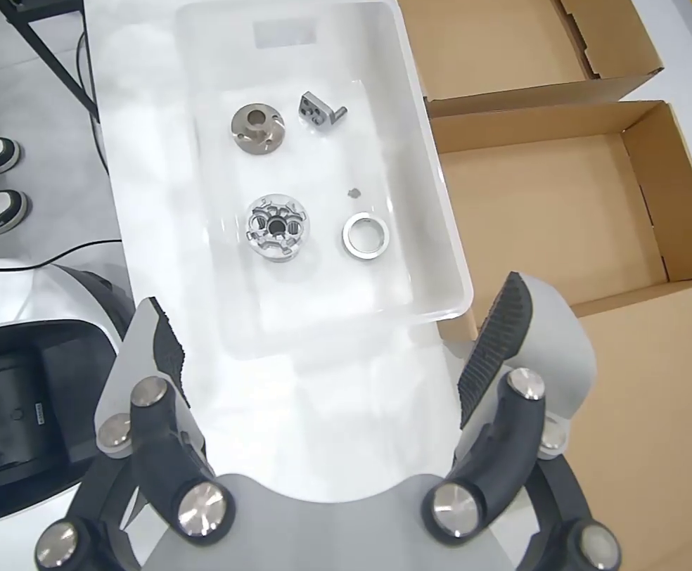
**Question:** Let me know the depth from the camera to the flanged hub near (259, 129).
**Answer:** around 34.0 centimeters

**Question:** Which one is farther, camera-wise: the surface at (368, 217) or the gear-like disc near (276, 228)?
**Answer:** the surface at (368, 217)

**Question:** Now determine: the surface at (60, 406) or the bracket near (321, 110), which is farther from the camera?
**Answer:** the surface at (60, 406)

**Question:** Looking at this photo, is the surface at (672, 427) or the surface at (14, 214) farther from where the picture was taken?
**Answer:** the surface at (14, 214)

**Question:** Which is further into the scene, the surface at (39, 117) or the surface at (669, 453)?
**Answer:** the surface at (39, 117)

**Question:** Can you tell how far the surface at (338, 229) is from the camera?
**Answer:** around 35.4 centimeters

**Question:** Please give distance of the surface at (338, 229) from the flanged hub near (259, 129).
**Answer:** around 13.3 centimeters

